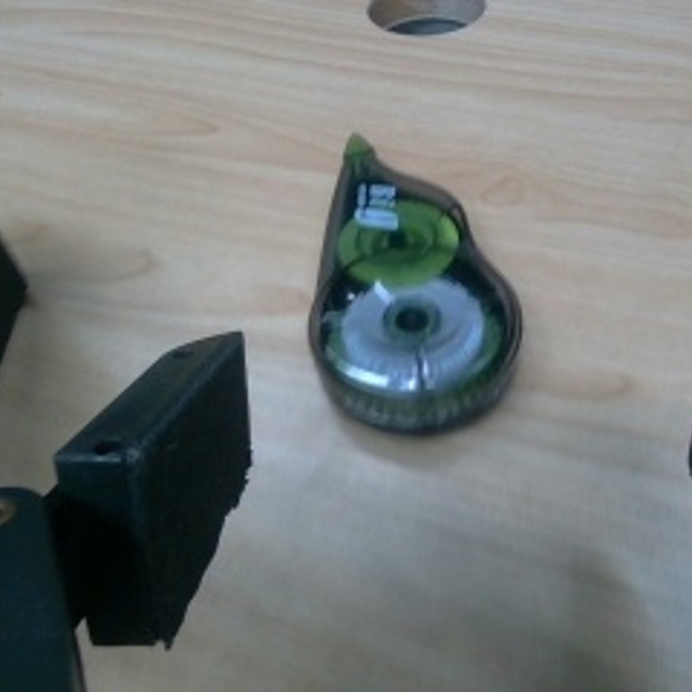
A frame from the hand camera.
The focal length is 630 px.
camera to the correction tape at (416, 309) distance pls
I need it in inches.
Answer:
Roughly 5.7 in
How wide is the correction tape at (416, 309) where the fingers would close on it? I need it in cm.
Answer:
Roughly 5.1 cm
